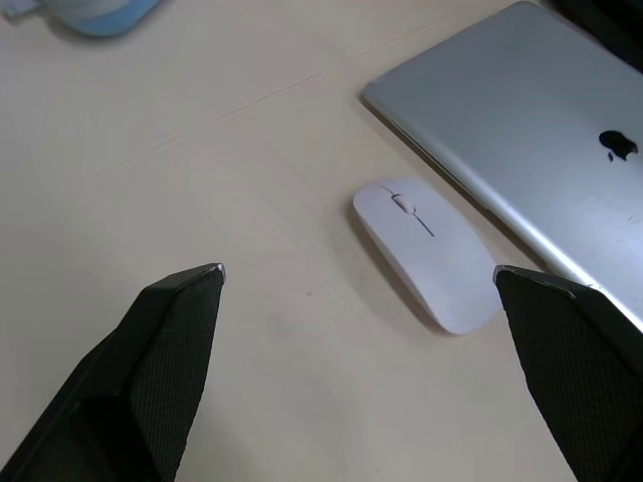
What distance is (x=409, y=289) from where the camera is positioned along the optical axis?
0.23 m

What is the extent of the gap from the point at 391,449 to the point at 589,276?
0.516 feet

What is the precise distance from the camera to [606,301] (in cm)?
7.1

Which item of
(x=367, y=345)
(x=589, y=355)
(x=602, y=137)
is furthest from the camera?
(x=602, y=137)

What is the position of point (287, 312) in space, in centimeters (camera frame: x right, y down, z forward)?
(-1.9, 3.9, 21.3)

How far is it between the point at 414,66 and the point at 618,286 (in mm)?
211

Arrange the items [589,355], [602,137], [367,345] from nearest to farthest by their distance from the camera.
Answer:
1. [589,355]
2. [367,345]
3. [602,137]

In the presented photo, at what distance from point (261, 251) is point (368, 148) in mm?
111

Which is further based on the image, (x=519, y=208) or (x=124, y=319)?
(x=519, y=208)

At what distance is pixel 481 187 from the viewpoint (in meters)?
0.26

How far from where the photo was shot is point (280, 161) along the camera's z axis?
10.56 inches

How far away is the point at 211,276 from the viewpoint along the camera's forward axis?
0.307ft

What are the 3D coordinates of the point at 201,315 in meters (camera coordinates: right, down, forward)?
(-0.026, 0.016, 0.084)

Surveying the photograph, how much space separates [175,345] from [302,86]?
0.28 m

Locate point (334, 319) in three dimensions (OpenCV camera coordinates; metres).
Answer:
(0.006, 0.043, 0.213)

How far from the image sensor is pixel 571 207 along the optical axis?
25.7cm

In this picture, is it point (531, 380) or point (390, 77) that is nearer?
point (531, 380)

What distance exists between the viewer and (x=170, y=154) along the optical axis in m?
0.26

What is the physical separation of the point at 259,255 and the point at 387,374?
0.312 feet

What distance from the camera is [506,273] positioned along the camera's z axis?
96 millimetres

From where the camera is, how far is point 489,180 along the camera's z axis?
0.27 m

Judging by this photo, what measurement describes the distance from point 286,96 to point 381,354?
0.20 meters

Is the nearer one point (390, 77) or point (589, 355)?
point (589, 355)
